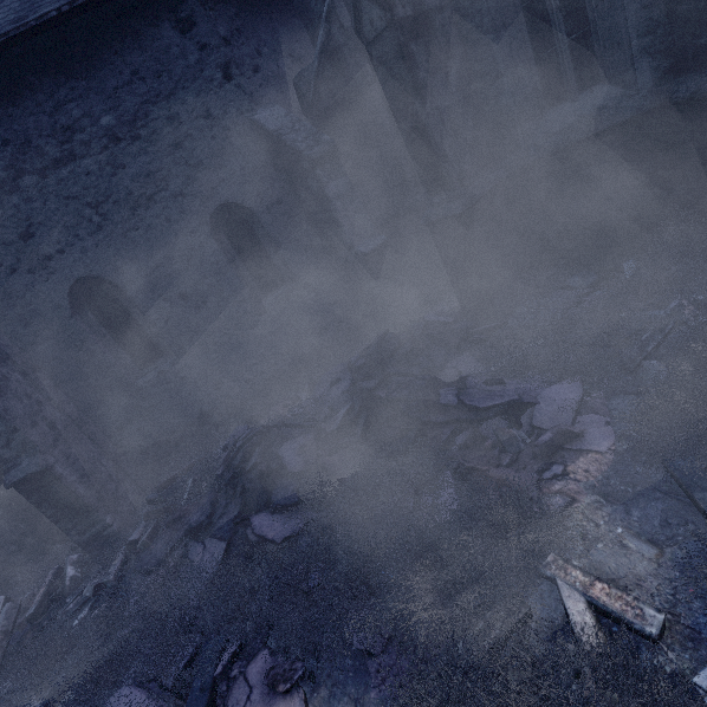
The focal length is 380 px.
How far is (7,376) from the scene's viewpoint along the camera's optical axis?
6.26m

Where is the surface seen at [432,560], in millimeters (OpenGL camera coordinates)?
(714, -1885, -3392)

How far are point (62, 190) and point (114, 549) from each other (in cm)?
600

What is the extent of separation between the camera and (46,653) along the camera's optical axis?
4.64 m

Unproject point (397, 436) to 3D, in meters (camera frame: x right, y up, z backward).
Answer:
(0.58, -1.10, -4.93)

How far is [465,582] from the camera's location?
10.1 ft

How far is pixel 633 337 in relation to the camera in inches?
192

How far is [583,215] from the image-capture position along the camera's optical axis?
5751 millimetres

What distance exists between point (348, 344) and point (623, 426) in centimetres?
574

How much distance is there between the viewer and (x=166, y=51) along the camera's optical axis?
6.44m

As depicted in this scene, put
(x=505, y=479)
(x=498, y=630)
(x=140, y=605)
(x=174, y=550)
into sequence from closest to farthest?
(x=498, y=630) < (x=505, y=479) < (x=140, y=605) < (x=174, y=550)

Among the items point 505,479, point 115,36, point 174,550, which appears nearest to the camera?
point 505,479

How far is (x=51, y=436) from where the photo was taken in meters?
6.31

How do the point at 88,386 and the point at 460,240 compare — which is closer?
the point at 460,240

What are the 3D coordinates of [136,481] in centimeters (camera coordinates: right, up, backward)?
(-443, -263, -766)

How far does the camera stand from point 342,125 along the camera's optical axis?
24.9ft

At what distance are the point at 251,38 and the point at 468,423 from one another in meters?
7.98

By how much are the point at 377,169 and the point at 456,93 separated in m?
2.81

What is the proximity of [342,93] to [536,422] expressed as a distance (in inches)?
276

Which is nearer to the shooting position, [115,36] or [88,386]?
[115,36]

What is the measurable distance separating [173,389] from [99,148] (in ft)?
14.6

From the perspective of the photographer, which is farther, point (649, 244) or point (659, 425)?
point (649, 244)

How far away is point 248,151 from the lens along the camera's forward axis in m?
7.17
